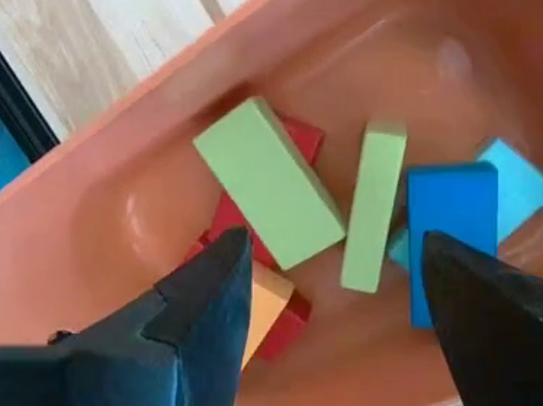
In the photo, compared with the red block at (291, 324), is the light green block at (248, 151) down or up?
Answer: up
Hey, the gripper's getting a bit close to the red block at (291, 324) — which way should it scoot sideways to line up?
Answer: left
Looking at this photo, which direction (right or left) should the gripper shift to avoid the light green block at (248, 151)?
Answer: right
